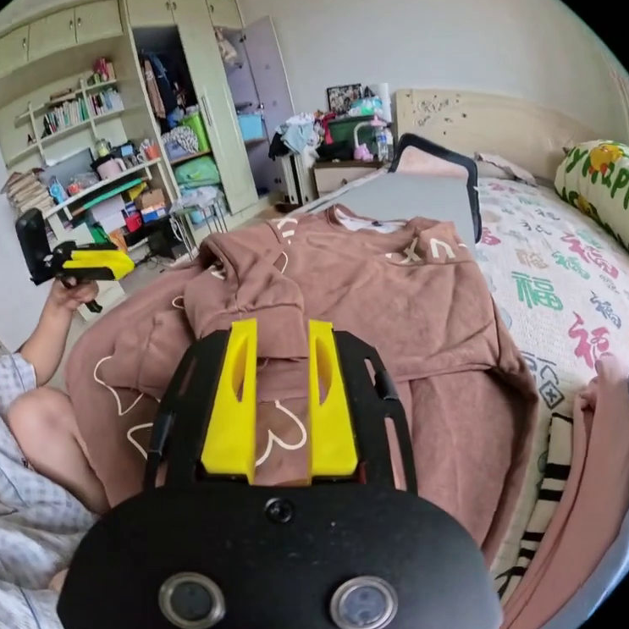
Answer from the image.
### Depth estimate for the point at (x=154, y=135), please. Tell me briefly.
Estimated at 1.5 meters.

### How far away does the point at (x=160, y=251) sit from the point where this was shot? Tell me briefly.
I'd estimate 2.1 meters.

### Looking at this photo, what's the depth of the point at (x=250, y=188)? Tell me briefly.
Depth: 2.5 meters.

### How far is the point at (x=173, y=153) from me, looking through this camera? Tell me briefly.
I'd say 1.7 meters.

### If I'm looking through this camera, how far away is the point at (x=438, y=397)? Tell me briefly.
Around 0.2 meters.

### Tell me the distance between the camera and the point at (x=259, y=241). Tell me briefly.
0.5 meters or so.

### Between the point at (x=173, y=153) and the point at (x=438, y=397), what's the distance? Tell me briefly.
About 2.6 meters.

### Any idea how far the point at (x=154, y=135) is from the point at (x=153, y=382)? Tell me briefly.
2.4 meters or so.

